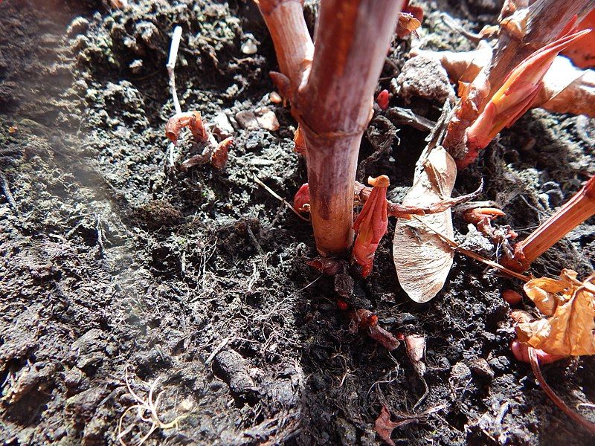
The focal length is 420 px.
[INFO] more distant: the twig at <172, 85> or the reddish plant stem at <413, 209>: The twig.
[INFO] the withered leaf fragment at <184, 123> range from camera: 12cm.
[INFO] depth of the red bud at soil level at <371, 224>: 10cm.
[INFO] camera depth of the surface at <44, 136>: 11cm.
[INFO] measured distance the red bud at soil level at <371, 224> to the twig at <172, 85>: 8cm.
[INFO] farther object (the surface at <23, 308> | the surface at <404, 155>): The surface at <404, 155>.
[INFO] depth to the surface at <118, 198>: 11cm.
